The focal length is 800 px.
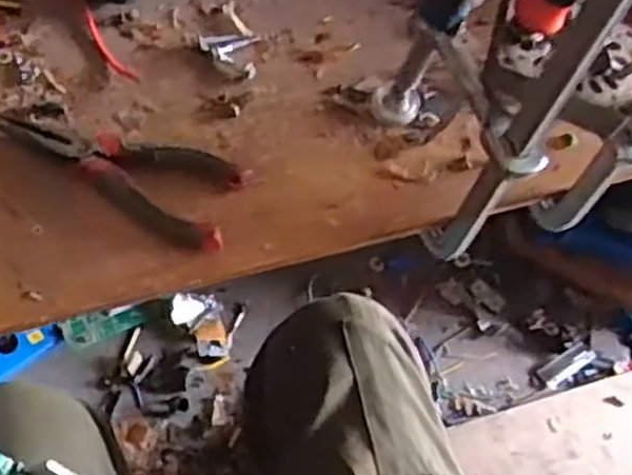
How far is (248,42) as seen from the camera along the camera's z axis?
0.536 metres

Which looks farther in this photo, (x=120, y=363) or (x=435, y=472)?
(x=120, y=363)

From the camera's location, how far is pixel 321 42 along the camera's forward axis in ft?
1.793

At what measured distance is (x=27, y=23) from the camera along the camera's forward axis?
517mm

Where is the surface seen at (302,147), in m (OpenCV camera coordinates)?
(-0.010, -0.055, 0.503)

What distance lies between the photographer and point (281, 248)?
0.467 meters

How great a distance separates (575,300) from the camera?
51.91 inches

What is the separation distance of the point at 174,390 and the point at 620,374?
2.179ft

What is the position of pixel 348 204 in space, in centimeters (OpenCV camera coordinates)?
(1.7, -1.9, 48.2)

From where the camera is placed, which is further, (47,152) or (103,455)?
(103,455)

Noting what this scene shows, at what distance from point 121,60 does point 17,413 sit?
255 millimetres

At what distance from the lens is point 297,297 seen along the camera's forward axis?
1.276 metres

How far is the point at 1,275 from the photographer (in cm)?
42.7

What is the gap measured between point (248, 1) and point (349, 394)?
28.3 cm

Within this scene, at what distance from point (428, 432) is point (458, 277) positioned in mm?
772

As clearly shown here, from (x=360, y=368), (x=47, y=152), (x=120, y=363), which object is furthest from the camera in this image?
(x=120, y=363)

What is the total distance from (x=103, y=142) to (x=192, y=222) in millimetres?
75

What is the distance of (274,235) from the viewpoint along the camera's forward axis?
0.468m

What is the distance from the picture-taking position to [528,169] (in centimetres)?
43.0

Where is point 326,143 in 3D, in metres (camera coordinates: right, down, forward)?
(0.004, -0.058, 0.508)

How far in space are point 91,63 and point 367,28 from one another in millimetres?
186

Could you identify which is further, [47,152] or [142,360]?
[142,360]

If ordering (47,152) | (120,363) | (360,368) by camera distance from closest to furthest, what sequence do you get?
(47,152) < (360,368) < (120,363)
